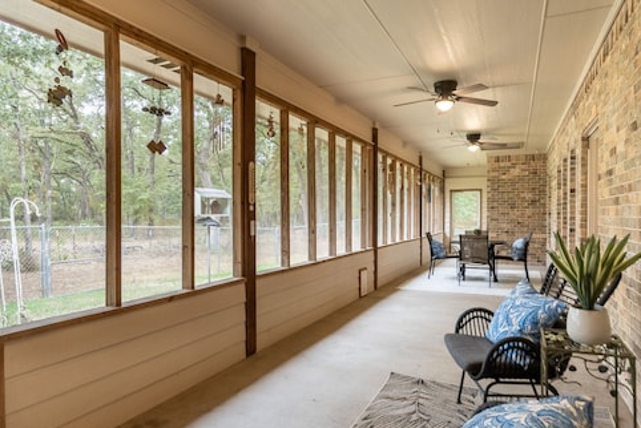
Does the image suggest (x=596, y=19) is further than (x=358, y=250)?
No

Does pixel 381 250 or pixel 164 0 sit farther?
pixel 381 250

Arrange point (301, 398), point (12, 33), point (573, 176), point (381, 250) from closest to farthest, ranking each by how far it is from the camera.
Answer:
point (12, 33), point (301, 398), point (573, 176), point (381, 250)

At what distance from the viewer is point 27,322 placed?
7.33ft

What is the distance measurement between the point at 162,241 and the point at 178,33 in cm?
149

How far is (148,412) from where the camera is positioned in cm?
272

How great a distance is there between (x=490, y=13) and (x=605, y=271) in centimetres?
211

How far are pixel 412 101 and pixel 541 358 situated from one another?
401cm

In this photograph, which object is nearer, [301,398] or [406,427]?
[406,427]

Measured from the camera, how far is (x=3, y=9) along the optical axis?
2.24 meters

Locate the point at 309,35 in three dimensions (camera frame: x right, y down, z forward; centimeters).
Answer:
(-9, -152, 351)

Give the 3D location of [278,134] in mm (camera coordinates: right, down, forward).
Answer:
(-435, -845, 4436)

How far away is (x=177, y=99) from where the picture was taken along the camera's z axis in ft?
10.3

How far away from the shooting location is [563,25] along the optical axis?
321cm

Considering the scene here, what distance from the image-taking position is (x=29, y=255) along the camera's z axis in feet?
7.66

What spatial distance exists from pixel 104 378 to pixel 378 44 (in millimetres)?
3264

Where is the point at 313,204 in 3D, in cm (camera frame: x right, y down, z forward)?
(-7, -12, 491)

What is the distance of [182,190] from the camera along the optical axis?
10.2 ft

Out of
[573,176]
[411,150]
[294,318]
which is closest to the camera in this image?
[294,318]

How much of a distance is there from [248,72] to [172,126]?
0.94m

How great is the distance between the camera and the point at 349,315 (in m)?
5.09

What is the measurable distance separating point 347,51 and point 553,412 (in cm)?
350

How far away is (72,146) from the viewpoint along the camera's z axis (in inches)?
99.3
